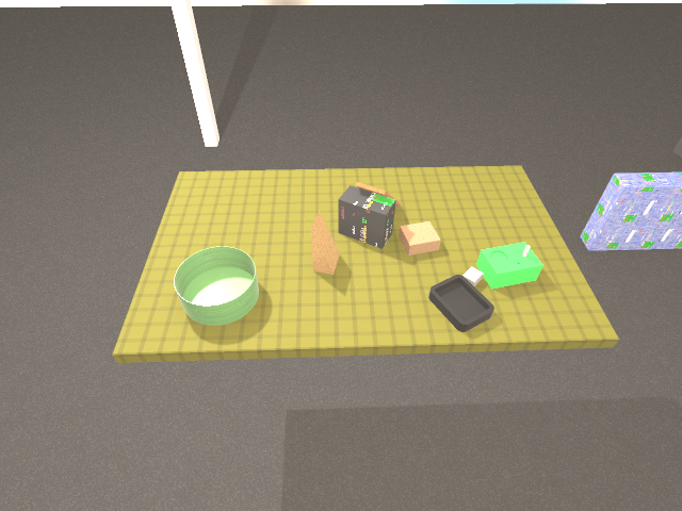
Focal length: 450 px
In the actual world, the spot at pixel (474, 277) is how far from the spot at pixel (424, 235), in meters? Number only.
0.13

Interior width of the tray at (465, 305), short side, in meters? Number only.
0.06

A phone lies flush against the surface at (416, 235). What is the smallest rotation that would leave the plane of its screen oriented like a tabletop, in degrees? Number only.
0

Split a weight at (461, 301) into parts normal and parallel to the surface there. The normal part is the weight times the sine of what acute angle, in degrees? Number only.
90

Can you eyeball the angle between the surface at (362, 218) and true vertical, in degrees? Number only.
0

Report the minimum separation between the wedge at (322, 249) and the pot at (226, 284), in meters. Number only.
0.11

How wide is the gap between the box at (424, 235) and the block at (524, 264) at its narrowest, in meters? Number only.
0.08

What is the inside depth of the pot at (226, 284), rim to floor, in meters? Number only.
0.06

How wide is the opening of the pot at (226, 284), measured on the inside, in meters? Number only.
0.14

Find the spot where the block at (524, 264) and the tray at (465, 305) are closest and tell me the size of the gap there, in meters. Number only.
0.04

